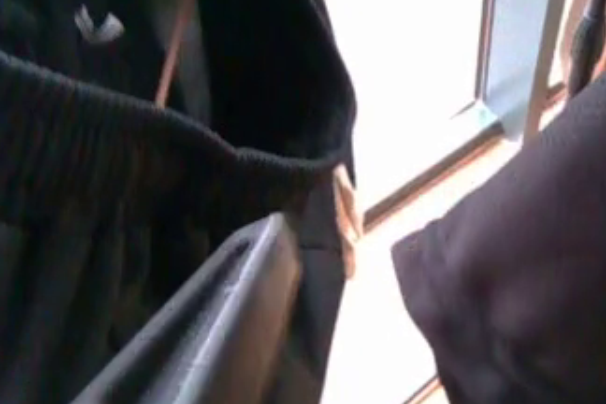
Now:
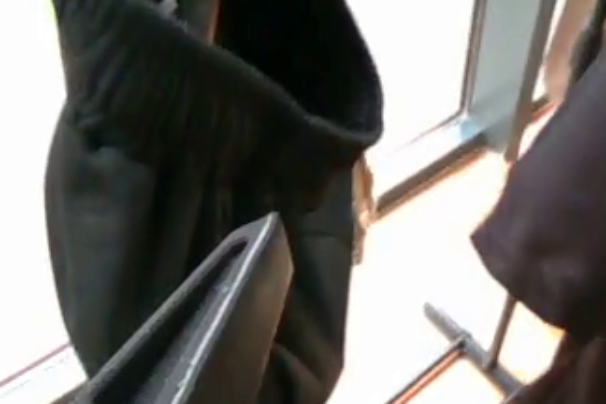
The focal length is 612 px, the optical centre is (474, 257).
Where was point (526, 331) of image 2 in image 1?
hidden
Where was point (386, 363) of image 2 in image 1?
[405, 359]
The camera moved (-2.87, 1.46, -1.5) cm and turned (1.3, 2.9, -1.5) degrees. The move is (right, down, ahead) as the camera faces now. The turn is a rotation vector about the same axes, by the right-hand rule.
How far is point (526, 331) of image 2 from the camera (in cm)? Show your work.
In image 1: hidden, so can't triangulate
Depth ~ 138.1 cm
